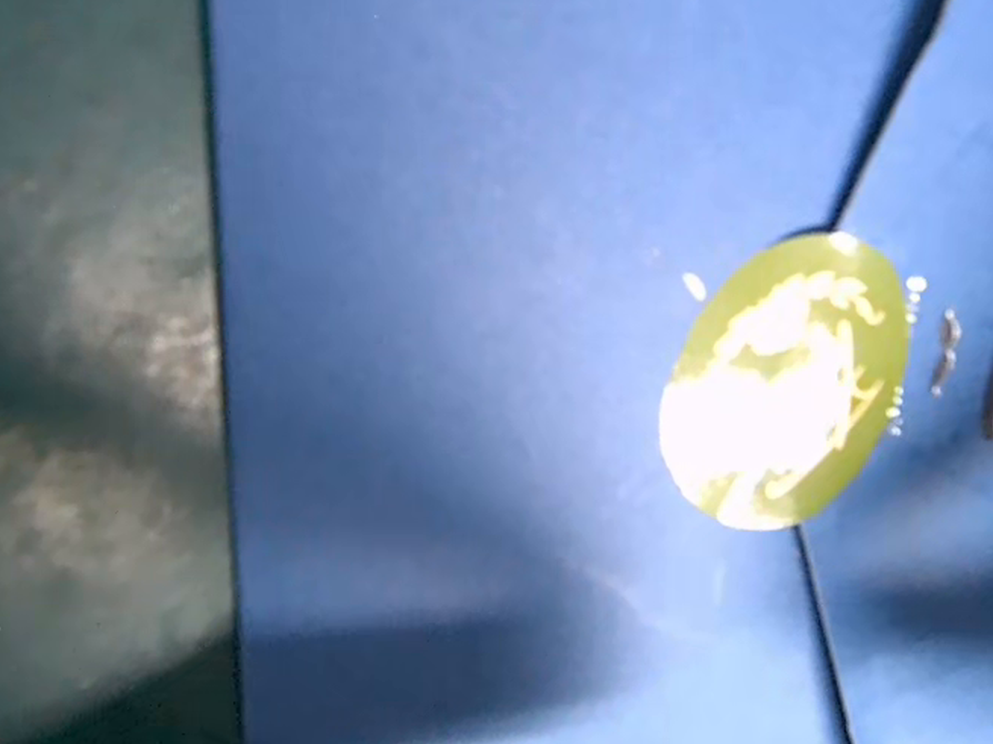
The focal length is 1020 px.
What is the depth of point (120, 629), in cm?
8.0
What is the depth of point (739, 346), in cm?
10.6
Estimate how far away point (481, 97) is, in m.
0.082
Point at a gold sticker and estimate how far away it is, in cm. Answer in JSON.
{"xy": [787, 381], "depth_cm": 11.1}
